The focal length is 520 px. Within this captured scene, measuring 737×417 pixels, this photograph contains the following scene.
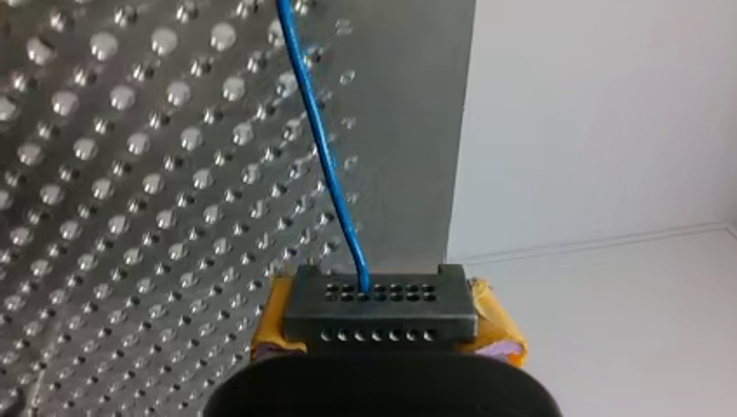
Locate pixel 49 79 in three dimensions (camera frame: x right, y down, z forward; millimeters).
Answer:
(-112, -50, 183)

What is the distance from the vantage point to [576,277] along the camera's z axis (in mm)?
1228

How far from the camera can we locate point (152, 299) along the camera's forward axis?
262mm

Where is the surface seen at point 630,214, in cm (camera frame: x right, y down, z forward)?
(62.6, -2.1, 127.0)

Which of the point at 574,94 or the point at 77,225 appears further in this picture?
the point at 574,94

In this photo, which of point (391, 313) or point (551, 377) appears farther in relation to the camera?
point (551, 377)

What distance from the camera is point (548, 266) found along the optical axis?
4.120 feet

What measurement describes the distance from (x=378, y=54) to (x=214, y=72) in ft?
0.199

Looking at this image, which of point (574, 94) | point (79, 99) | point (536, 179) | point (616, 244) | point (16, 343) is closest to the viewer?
point (79, 99)

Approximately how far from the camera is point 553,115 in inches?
40.94

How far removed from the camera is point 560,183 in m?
1.162

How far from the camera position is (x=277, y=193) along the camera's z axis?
23.4cm

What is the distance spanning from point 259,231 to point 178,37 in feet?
0.310

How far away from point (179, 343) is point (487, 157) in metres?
0.888

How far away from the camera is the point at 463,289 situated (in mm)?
115

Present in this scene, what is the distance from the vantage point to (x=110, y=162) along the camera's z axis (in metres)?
0.209

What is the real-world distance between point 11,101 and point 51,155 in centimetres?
2.4
